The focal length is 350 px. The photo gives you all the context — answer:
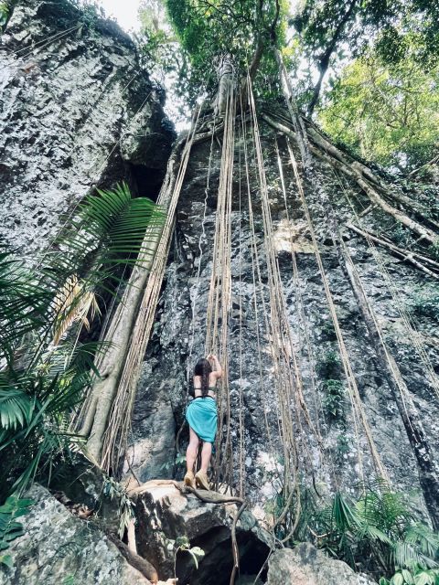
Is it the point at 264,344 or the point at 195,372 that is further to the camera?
the point at 264,344

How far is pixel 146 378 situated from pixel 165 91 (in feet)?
13.4

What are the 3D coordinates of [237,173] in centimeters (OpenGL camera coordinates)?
(23, 151, -444)

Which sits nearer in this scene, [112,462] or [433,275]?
[112,462]

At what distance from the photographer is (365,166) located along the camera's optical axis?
3.86 meters

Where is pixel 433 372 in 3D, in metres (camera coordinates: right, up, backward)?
(1.49, -0.56, -2.45)

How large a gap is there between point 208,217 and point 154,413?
218cm

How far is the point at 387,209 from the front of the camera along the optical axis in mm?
3363

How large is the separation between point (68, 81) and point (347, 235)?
3.55m

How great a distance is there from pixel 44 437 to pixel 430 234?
11.0 ft

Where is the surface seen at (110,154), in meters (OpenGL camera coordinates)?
(-1.19, 1.50, -3.83)

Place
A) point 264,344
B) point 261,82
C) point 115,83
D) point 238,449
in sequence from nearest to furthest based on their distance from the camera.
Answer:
point 238,449
point 264,344
point 115,83
point 261,82

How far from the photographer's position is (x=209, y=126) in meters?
4.48

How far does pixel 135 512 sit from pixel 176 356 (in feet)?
5.50

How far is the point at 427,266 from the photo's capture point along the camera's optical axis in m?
3.13

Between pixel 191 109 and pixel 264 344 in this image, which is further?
pixel 191 109

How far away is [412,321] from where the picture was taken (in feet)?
9.43

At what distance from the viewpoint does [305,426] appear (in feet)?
8.41

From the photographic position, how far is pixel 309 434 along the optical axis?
2527 millimetres

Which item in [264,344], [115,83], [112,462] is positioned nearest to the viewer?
[112,462]

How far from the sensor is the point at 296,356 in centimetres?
291

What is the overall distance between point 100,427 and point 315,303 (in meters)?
2.09

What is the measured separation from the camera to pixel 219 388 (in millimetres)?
2443
